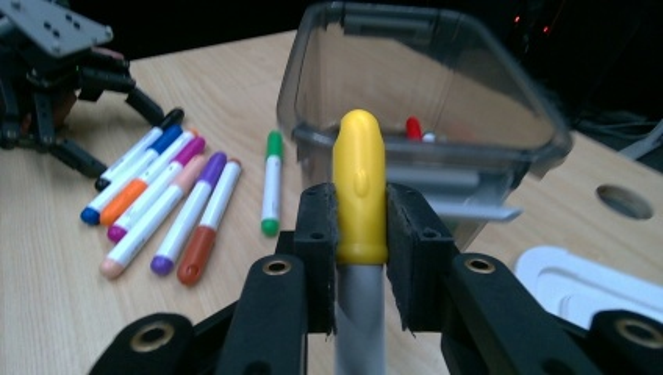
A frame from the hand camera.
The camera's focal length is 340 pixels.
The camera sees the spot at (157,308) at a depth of 9.1 in.
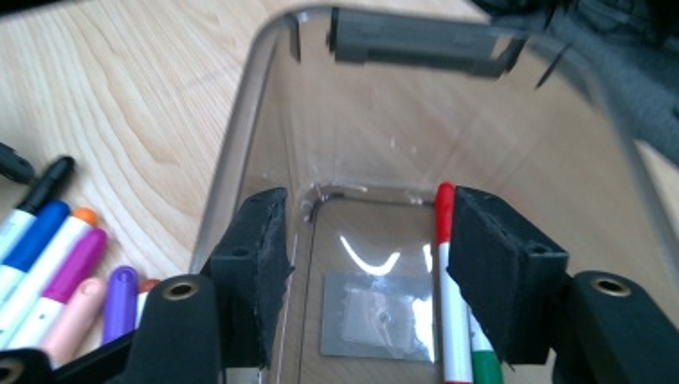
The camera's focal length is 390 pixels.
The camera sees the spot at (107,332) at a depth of 8.4 in.
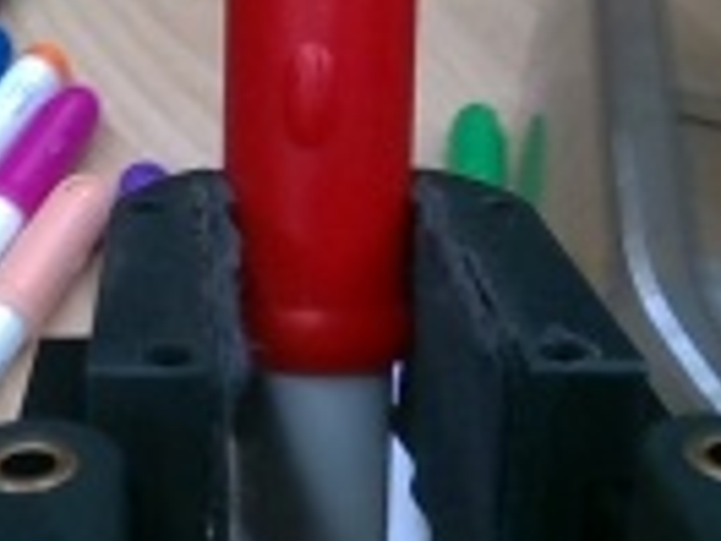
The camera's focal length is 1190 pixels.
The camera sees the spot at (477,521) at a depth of 3.2 in.
